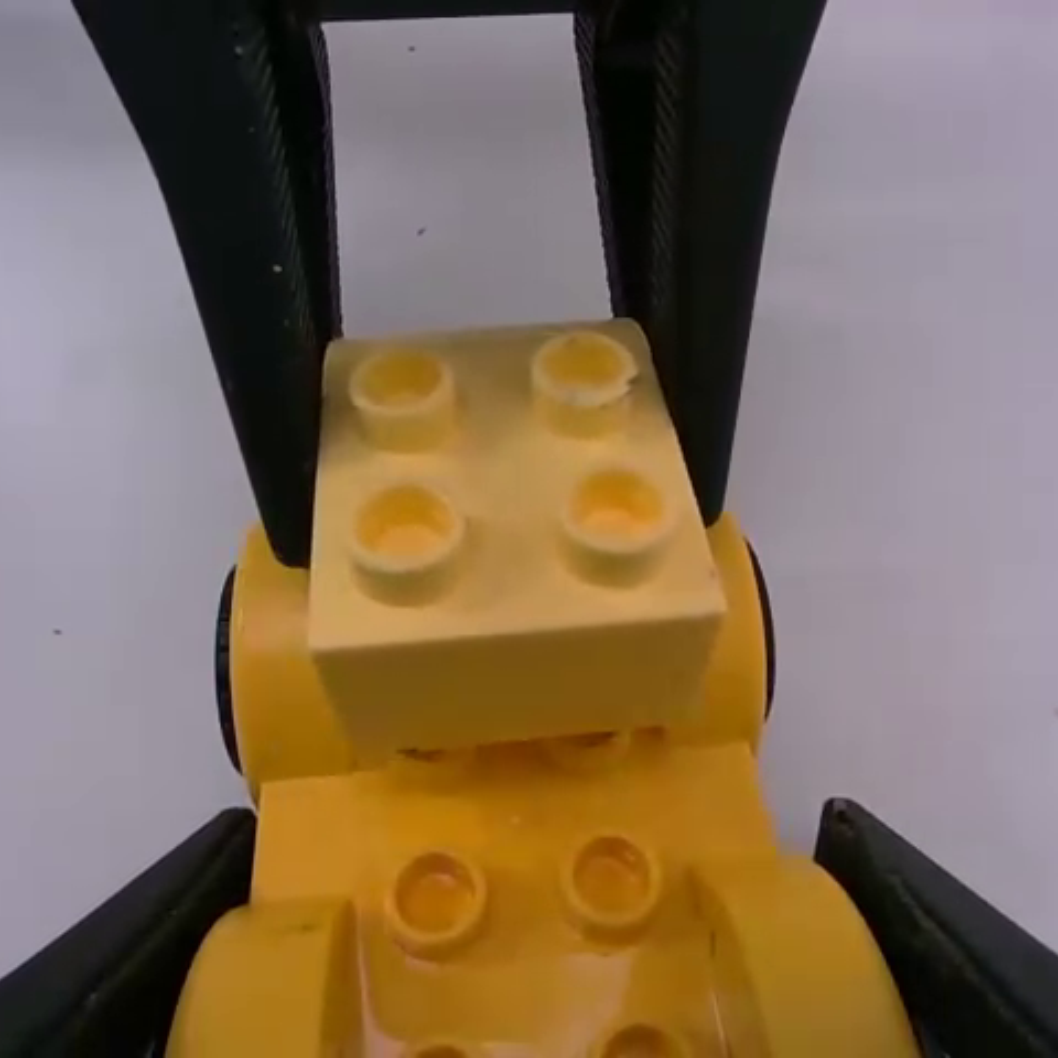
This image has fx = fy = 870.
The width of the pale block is 3.3 centimetres.
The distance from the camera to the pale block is 6.9 centimetres.
